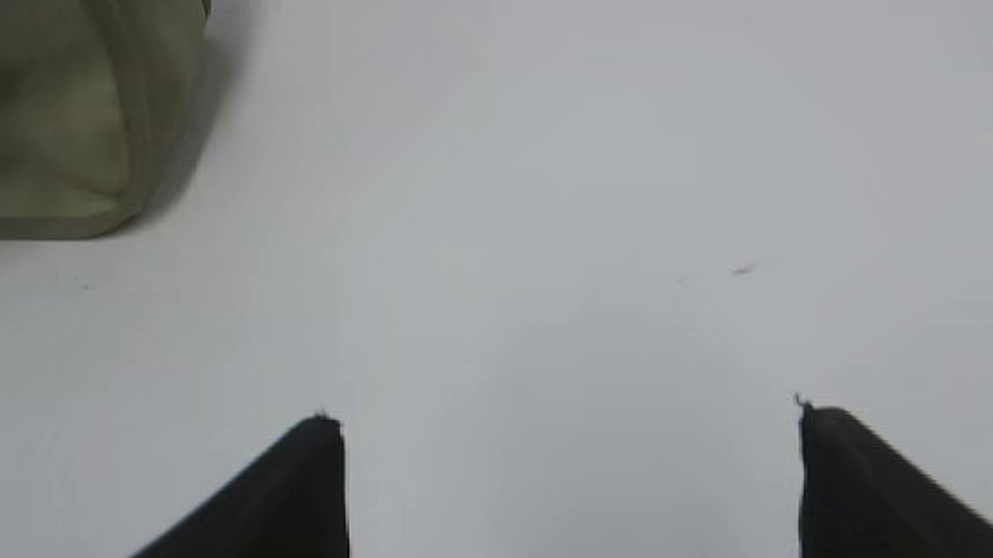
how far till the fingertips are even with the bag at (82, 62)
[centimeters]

29.5

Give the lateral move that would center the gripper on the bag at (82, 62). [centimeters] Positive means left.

20.4

